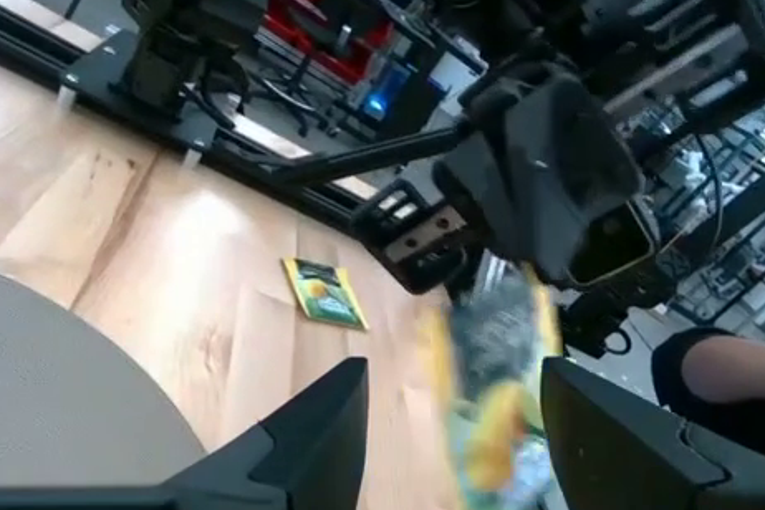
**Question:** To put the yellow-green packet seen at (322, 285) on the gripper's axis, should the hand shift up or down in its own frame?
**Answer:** To aim directly at the yellow-green packet seen at (322, 285), the end effector must shift, in its own frame, down.

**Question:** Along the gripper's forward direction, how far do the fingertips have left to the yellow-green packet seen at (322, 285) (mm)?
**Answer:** The yellow-green packet seen at (322, 285) is 340 millimeters ahead.

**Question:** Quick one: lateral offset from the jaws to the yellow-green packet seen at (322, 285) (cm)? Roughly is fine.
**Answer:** 9 centimeters left.

